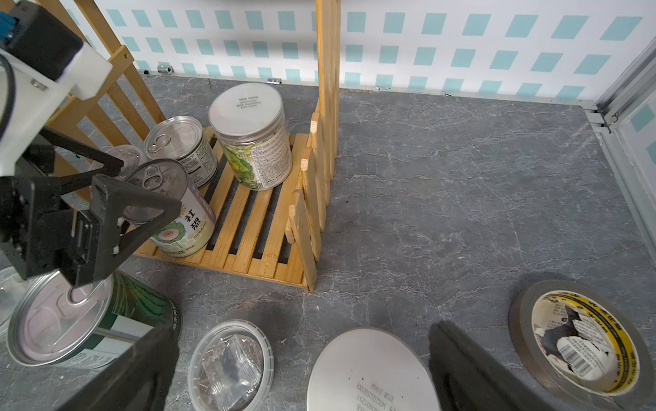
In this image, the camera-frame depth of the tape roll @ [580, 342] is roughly 10.9 in.
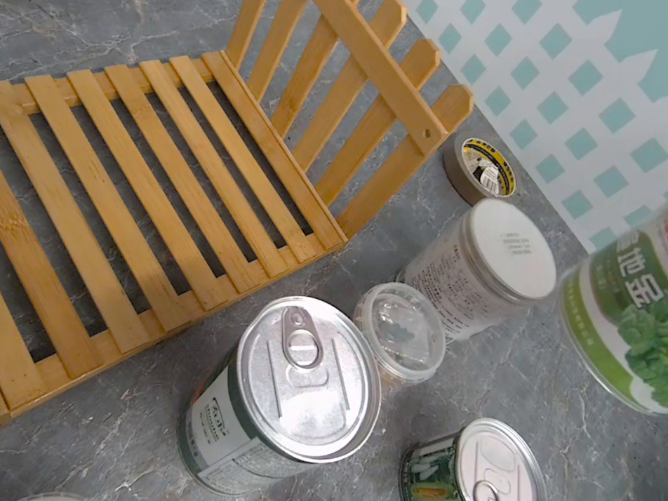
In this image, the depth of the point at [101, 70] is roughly 15.5 in.
